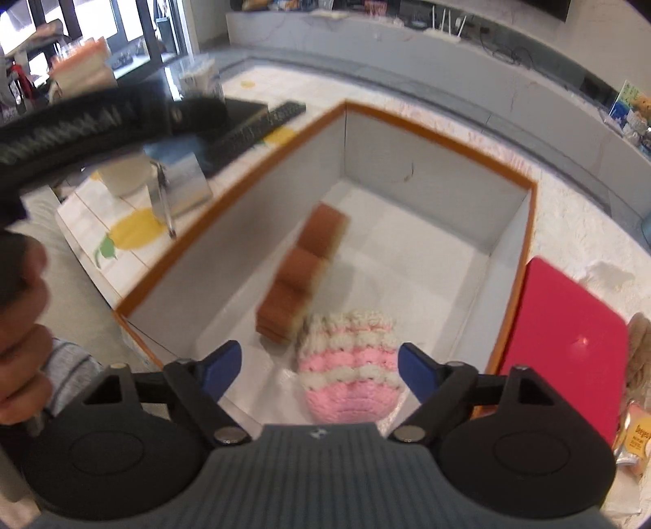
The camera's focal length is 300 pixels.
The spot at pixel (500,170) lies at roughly 0.245 m from the camera.
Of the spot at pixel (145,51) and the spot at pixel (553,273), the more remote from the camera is the spot at pixel (145,51).
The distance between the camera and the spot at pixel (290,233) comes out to 0.335 m.
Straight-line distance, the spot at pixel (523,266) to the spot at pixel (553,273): 0.031 m.
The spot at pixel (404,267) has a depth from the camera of 0.313 m.
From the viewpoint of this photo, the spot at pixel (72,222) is 0.365 m away.
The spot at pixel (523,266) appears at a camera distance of 0.180 m.
